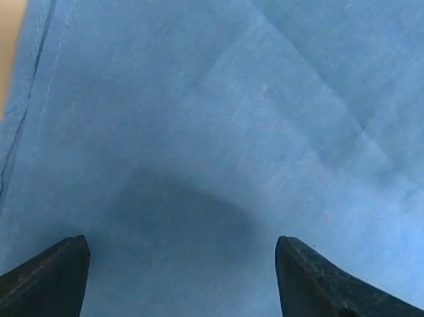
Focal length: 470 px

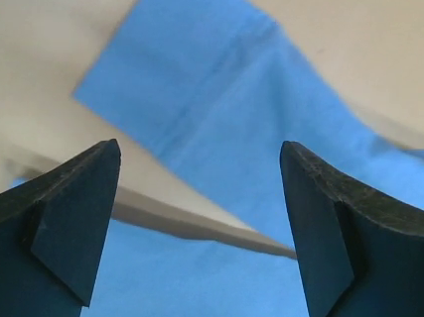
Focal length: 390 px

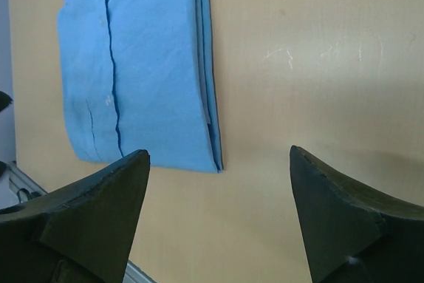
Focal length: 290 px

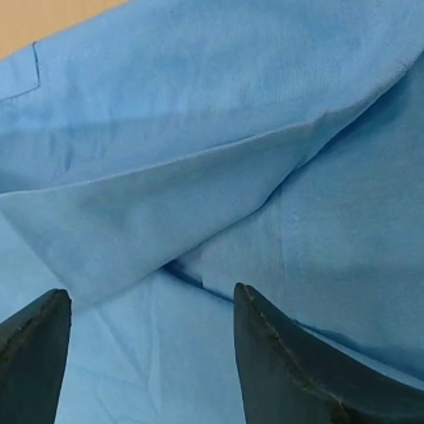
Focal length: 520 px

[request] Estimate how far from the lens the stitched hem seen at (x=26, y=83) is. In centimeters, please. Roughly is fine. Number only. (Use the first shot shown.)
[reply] 13
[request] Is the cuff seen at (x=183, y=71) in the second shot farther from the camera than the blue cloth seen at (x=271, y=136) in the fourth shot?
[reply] Yes
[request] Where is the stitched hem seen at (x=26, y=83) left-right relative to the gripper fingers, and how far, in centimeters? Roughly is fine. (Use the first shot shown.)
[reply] left 4
